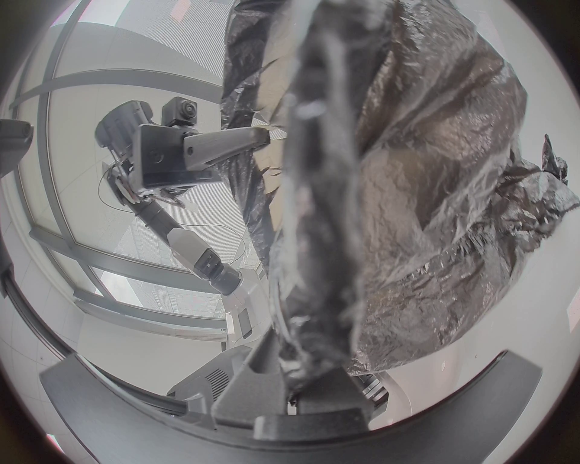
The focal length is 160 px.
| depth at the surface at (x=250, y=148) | 9.8 cm |
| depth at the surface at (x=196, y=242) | 38.7 cm |
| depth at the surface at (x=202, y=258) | 38.5 cm |
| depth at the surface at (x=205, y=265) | 38.7 cm |
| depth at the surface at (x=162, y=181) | 9.5 cm |
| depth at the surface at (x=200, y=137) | 9.5 cm |
